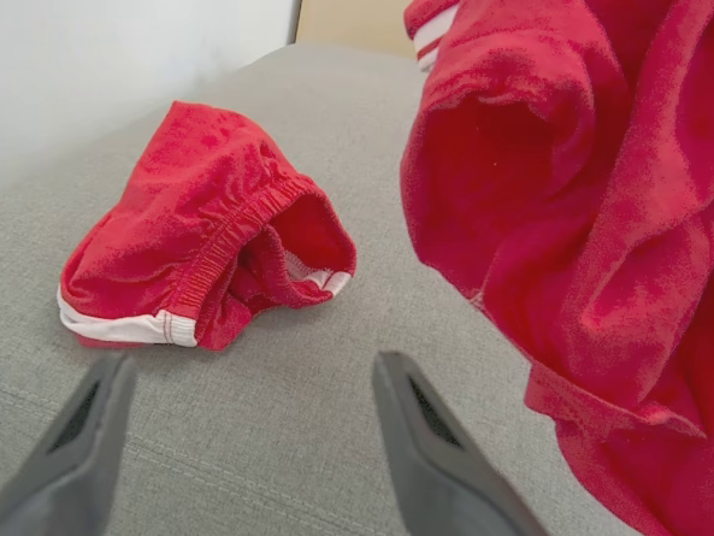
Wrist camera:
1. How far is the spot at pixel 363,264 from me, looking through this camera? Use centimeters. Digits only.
44.7
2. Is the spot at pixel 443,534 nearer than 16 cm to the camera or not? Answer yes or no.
yes
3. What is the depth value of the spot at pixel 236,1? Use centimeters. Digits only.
116.6
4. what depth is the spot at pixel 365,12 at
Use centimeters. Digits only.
138.5
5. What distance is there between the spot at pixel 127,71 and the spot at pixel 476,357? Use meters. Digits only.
0.700
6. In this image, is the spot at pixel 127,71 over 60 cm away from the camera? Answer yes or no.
yes
